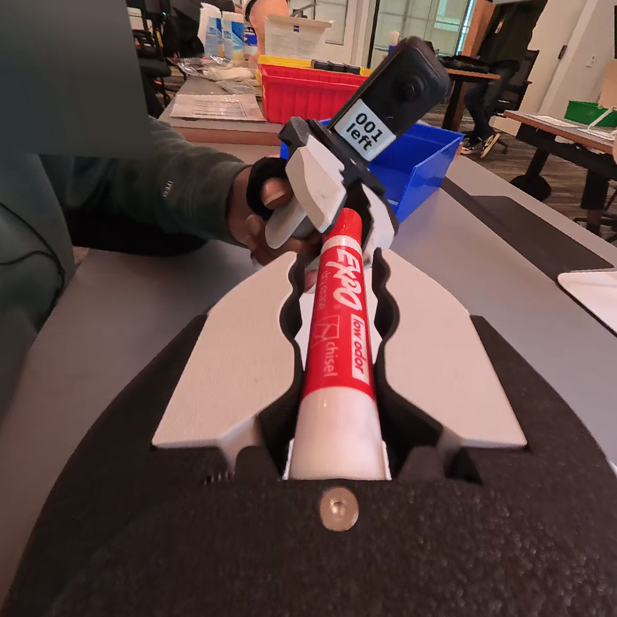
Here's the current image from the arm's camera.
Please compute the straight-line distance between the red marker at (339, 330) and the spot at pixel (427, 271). 0.351 meters
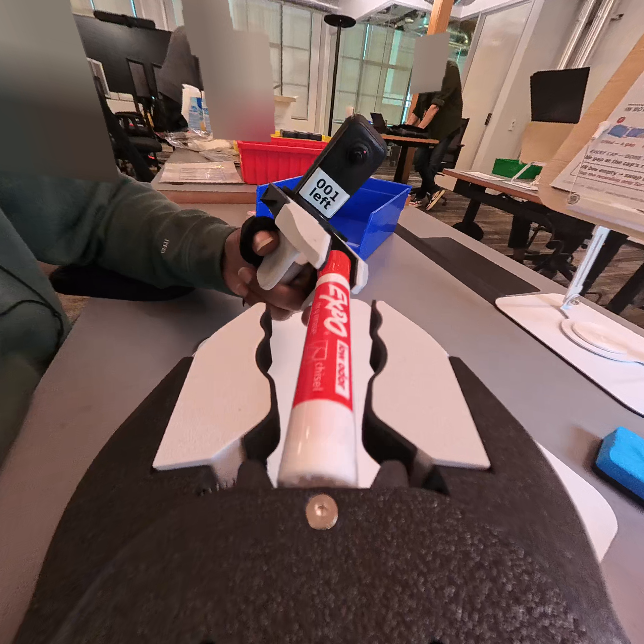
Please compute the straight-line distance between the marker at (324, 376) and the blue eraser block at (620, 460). 0.280 meters
